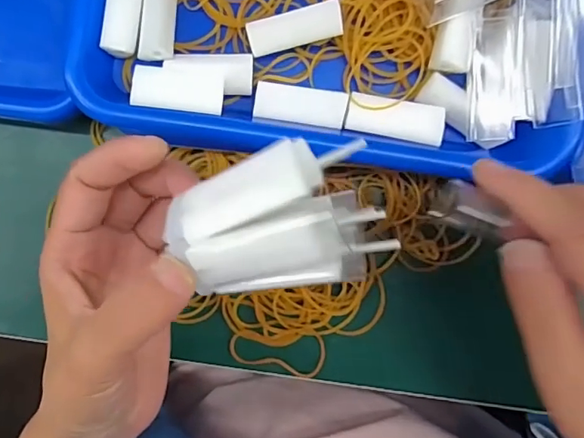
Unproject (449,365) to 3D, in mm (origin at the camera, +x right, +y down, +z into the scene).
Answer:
(84, 81, 298)

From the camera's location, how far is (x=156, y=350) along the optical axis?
0.22 meters

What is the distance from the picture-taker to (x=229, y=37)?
0.831ft

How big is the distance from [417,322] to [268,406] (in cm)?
10.9

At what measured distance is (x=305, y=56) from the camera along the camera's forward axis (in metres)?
0.26

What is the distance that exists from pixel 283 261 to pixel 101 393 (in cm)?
8.6

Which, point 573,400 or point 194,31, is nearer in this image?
point 573,400

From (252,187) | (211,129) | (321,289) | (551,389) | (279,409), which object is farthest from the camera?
(279,409)

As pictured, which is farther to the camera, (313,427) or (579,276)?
(313,427)

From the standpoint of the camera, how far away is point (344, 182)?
0.933ft

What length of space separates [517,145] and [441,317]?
103 millimetres

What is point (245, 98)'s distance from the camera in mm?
256

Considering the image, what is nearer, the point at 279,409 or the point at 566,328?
the point at 566,328

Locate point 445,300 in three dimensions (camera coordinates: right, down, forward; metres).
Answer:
(0.083, 0.045, 0.299)

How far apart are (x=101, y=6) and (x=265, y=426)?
0.26 metres

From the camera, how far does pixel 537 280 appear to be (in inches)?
8.19

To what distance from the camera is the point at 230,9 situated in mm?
253

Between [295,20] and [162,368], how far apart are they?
0.588 feet

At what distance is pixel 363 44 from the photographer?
253mm

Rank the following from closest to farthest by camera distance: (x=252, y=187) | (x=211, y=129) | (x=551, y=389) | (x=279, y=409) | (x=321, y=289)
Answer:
(x=252, y=187)
(x=551, y=389)
(x=211, y=129)
(x=321, y=289)
(x=279, y=409)

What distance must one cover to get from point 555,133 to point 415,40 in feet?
0.25

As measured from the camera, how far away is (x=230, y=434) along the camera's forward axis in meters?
0.31

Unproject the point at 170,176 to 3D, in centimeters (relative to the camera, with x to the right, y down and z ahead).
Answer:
(-5.1, -1.8, 19.9)
